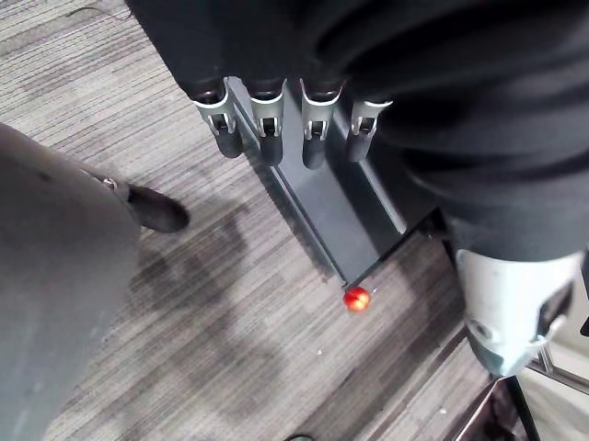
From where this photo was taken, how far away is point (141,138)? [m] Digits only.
0.524
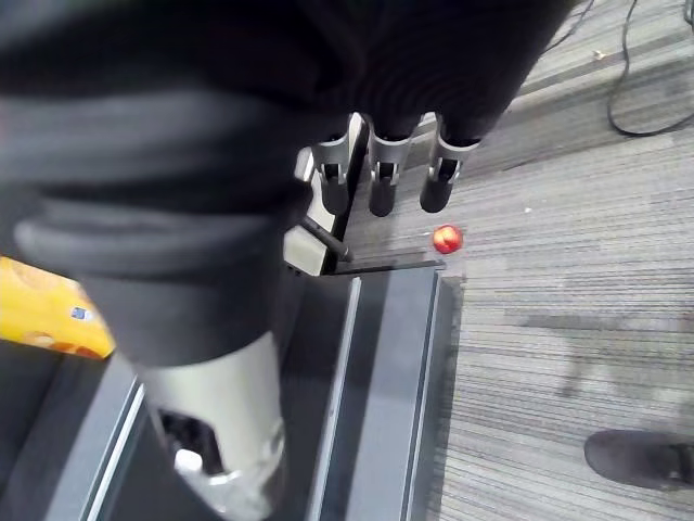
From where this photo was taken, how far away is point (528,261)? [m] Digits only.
0.652
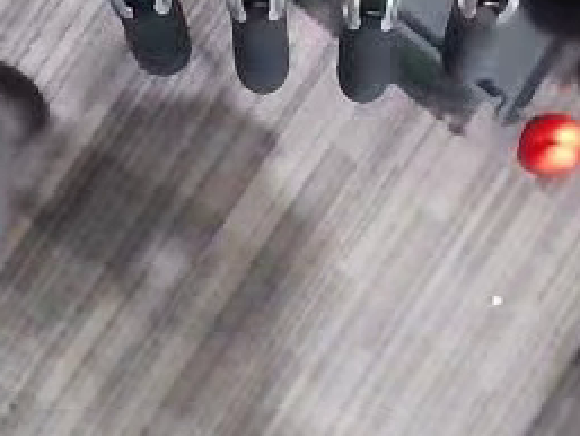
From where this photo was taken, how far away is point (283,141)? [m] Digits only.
0.631
